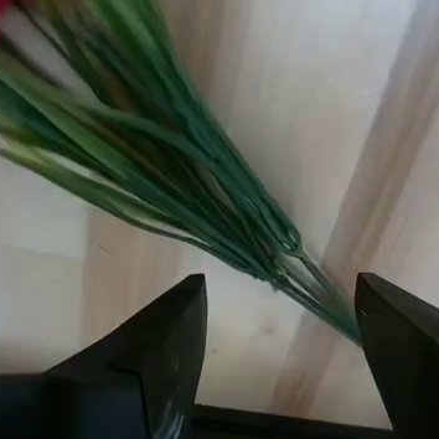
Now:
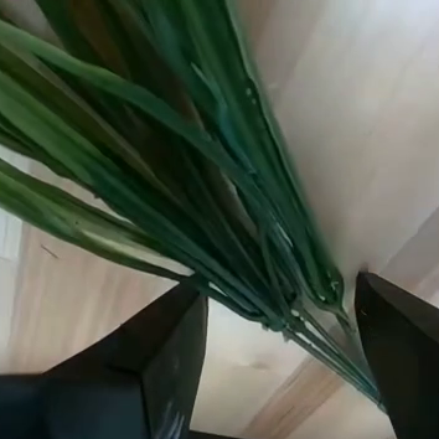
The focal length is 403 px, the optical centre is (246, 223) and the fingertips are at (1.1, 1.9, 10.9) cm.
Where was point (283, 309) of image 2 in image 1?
[267, 266]
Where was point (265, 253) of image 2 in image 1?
[244, 222]
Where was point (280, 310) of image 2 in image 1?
[263, 266]
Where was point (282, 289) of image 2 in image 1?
[263, 250]
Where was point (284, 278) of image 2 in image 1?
[261, 240]
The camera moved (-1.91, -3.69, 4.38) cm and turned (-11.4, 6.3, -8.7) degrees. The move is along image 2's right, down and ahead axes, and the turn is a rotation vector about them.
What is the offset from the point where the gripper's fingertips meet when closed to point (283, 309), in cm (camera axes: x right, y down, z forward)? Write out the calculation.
Same point in image 1: (267, 266)
Lens distortion: small
Corrected for the turn = (267, 266) rotated by (11.4, -6.3, 8.7) degrees = (222, 185)
Shift in y = 185 - 309 = -124 px
Pixels from centre = 185 - 223 = -38 px
Depth = (focal length * move down - pixels from centre * move ahead) / shift = (403 * (-3.69) - (-38) * 4.38) / (-124) = (-1487.07 - (-166.44)) / (-124) = -1320.63 / (-124) = 10.7 cm
Right of the camera = (x - centre x) * depth / focal length = (283 - 246) * 10.7 / 403 = 1.0 cm
Down from the camera = (y - centre y) * depth / focal length = (309 - 223) * 10.7 / 403 = 2.3 cm
From the fingertips = (right, down, depth) - fingertips = (1.0, 2.3, 10.7) - (1.1, 1.9, 10.9) = (-0.1, 0.4, -0.2) cm
If I closed now, would that point be between the fingertips? yes
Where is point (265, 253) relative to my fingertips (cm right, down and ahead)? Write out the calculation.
Same point in image 1: (244, 222)
Lens distortion: small
Corrected for the turn = (244, 222) rotated by (11.4, -6.3, 8.7) degrees = (205, 137)
Shift in y = 137 - 253 = -116 px
Pixels from centre = 137 - 223 = -86 px
Depth = (focal length * move down - pixels from centre * move ahead) / shift = (403 * (-3.69) - (-86) * 4.38) / (-116) = (-1487.07 - (-376.68)) / (-116) = -1110.39 / (-116) = 9.6 cm
Right of the camera = (x - centre x) * depth / focal length = (265 - 246) * 9.6 / 403 = 0.5 cm
Down from the camera = (y - centre y) * depth / focal length = (253 - 223) * 9.6 / 403 = 0.7 cm
From the fingertips = (right, down, depth) - fingertips = (0.5, 0.7, 9.6) - (1.1, 1.9, 10.9) = (-0.6, -1.2, -1.3) cm
If I closed now, would that point be between the fingertips? maybe
